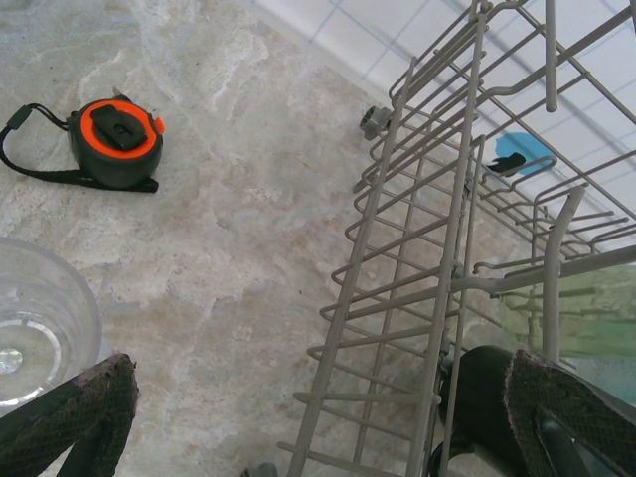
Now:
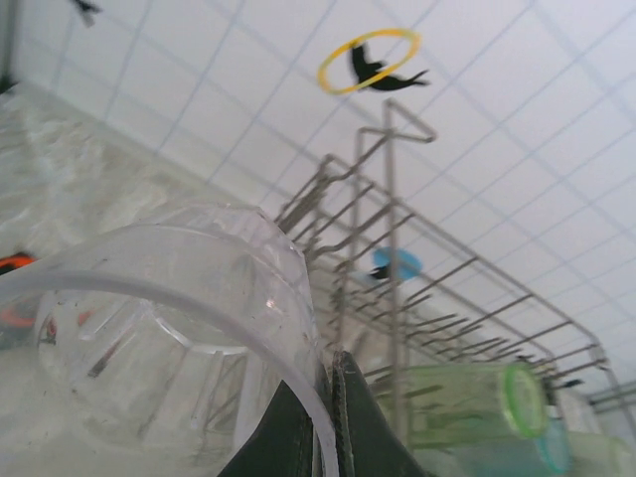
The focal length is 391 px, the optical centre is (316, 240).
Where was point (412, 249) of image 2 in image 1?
[555, 134]
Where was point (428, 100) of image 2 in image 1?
out of view
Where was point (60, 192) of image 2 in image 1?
[153, 35]
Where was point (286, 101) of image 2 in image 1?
out of view
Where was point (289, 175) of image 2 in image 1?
[414, 27]
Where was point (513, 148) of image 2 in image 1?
out of view
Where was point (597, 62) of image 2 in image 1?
out of view
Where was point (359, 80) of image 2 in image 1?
out of view
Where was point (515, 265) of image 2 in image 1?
out of view
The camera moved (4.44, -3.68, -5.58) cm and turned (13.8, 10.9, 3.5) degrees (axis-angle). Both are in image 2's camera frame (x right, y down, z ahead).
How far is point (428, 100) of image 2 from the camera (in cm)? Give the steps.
In image 1: out of view, so can't triangulate
Estimated depth: about 43.1 cm
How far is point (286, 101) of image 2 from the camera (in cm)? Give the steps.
In image 1: out of view, so can't triangulate
Estimated depth: about 44.5 cm
